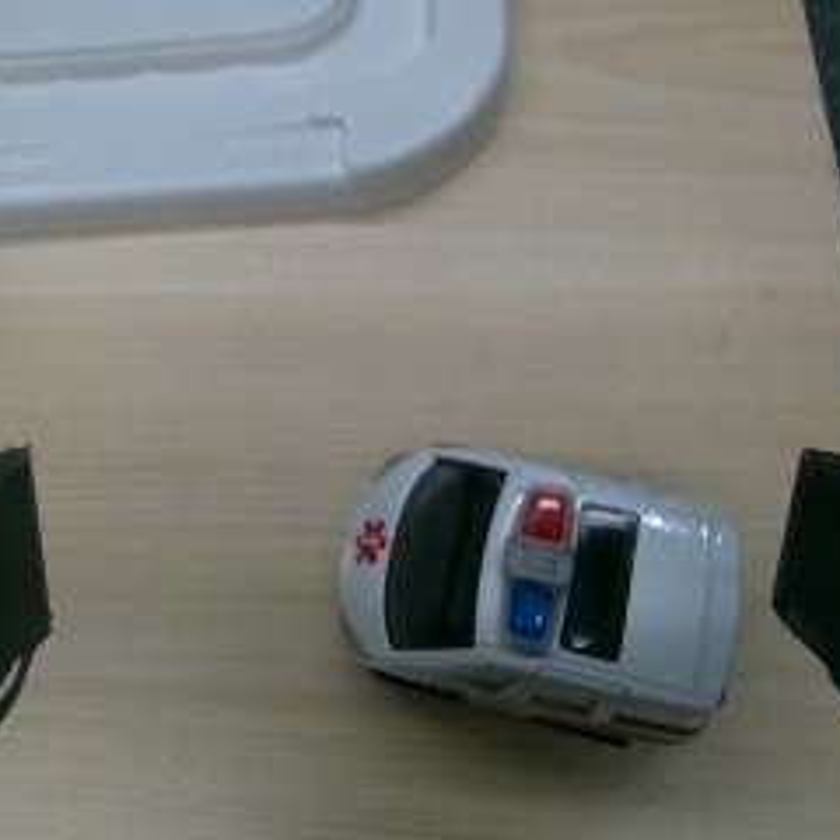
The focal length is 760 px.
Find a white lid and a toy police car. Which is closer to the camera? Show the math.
White lid: at (36, 113), depth ≈ 17.6 cm
Toy police car: at (540, 582), depth ≈ 10.9 cm
Compare the depths: 10.9 < 17.6
Closer to the camera: toy police car
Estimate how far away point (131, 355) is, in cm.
16.4
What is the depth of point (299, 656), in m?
0.143
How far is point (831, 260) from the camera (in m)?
0.160
